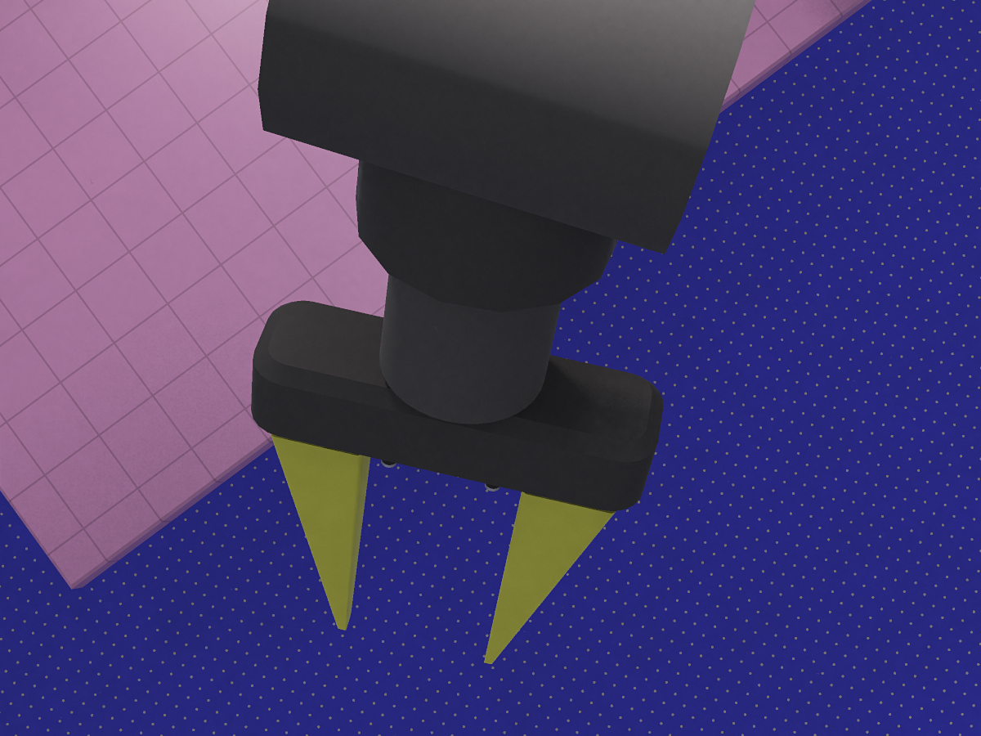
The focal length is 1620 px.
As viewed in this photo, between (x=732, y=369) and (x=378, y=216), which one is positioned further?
(x=732, y=369)

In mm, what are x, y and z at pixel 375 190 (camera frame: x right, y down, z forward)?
(-31, -47, 431)

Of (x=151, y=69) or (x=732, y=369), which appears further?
(x=732, y=369)

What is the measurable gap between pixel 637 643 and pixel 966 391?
0.419 meters

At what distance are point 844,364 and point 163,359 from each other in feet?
2.847

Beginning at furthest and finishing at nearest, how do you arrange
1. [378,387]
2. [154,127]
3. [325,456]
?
1. [154,127]
2. [325,456]
3. [378,387]

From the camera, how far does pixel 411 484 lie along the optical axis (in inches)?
64.00

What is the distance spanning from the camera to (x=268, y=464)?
1.627 m

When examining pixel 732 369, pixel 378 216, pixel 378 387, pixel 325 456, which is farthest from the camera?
pixel 732 369

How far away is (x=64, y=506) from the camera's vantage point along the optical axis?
96.4cm

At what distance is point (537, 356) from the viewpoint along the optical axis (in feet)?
1.565

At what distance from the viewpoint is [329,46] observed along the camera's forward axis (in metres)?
0.374

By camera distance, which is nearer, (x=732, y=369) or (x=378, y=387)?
(x=378, y=387)

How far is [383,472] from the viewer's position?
162.7 centimetres

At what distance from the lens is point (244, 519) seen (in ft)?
5.320

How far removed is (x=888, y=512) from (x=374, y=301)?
0.822 m

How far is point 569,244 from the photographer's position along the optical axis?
16.74 inches

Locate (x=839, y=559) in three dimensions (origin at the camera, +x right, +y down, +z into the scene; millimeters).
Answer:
(349, 192, 1621)

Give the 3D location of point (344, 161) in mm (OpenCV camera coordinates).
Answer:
(-89, -126, 984)

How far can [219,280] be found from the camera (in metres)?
0.977

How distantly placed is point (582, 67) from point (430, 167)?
5.2cm

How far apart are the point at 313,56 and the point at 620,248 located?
128.4 cm

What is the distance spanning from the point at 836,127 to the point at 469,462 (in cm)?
124.4
